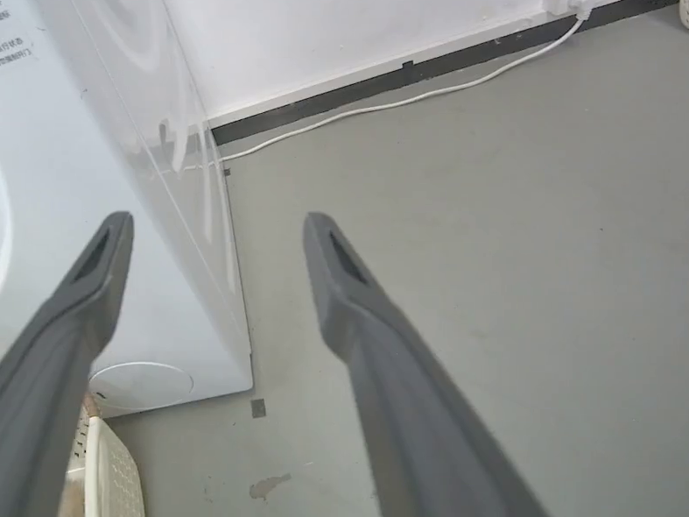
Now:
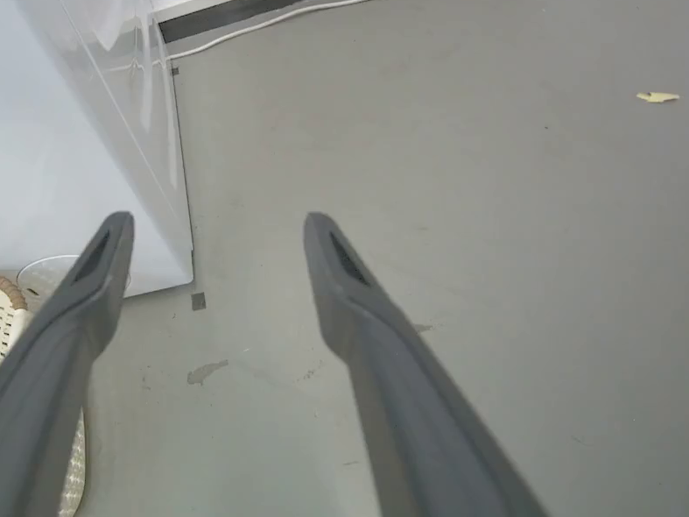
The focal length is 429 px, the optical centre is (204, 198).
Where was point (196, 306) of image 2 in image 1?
[256, 413]
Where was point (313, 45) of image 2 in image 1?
[358, 146]
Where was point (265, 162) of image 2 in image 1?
hidden
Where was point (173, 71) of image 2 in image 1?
[225, 172]
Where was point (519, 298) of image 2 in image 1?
[593, 412]
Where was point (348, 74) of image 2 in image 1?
[394, 174]
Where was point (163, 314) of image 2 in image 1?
[223, 420]
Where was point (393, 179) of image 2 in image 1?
[449, 282]
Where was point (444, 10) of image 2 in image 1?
[484, 111]
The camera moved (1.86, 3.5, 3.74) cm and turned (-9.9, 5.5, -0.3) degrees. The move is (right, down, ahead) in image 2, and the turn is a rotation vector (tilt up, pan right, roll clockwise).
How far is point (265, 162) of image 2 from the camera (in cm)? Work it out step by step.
In image 1: hidden, so can't triangulate
Depth by eye ≈ 59.5 cm
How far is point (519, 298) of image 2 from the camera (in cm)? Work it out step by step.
In image 1: (593, 412)
Lens distortion: too large to triangulate
Depth by eye ≈ 41.5 cm
